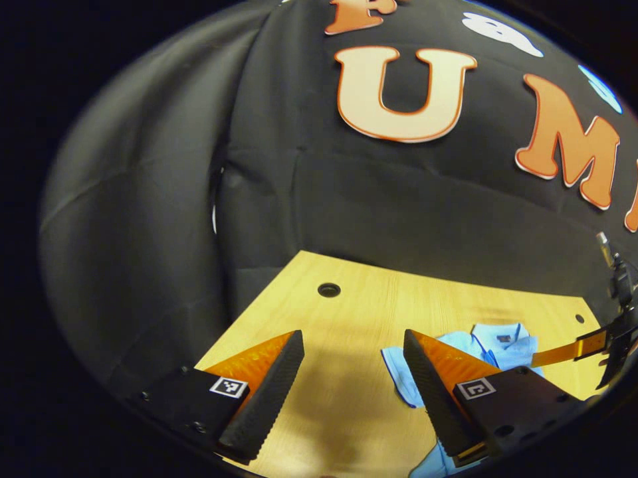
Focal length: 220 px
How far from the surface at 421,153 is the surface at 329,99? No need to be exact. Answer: My estimate is 26 cm.
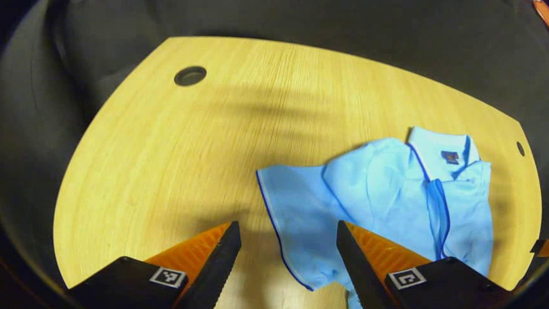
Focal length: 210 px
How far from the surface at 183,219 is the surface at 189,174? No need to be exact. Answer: My estimate is 6 cm.
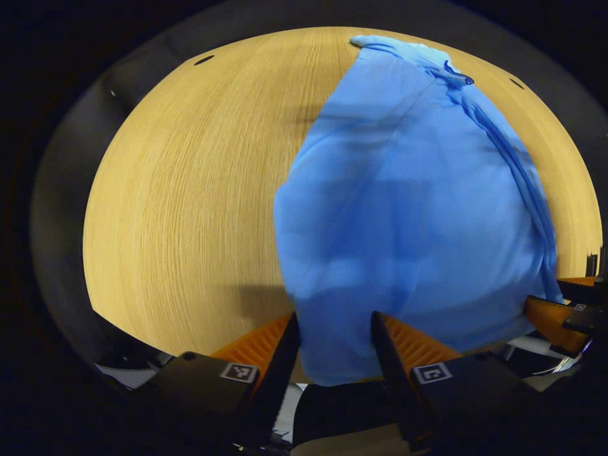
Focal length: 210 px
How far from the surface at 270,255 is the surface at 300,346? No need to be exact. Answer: My estimate is 9 cm.
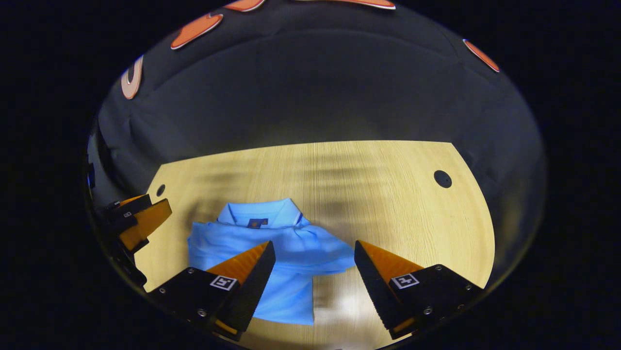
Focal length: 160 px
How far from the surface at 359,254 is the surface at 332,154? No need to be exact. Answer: My estimate is 28 cm.
